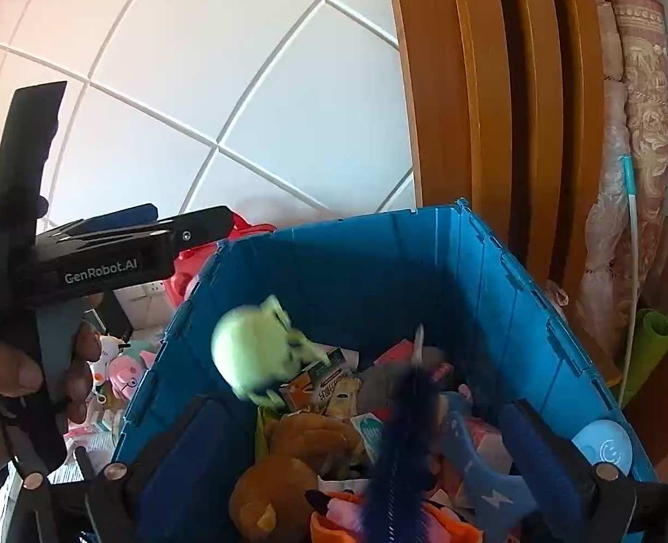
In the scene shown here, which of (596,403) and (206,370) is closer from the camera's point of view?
(596,403)

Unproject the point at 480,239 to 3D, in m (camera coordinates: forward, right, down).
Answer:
(0.414, 0.191, -0.044)

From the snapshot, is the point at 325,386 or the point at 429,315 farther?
the point at 429,315

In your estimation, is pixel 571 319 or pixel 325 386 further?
pixel 571 319

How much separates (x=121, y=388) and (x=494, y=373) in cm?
75.1

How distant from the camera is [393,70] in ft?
2.20

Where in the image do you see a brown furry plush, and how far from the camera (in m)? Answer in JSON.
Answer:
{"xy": [277, 491], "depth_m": 0.272}

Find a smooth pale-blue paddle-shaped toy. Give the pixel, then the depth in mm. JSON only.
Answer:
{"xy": [601, 447], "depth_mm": 146}

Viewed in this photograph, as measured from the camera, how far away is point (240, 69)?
0.65 meters

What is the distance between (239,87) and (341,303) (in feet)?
1.75

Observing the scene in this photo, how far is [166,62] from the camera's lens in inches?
23.99

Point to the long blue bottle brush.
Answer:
(403, 486)

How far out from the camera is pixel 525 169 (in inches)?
26.30

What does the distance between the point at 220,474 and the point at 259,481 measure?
0.275 feet

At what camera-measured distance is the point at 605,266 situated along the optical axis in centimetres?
78.8

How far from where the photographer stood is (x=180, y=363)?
0.34m

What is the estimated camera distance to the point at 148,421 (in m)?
0.26

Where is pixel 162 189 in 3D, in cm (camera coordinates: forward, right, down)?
(76.3, -43.5, -21.4)

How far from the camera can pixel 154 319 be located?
93.8 centimetres

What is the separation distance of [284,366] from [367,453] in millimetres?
177
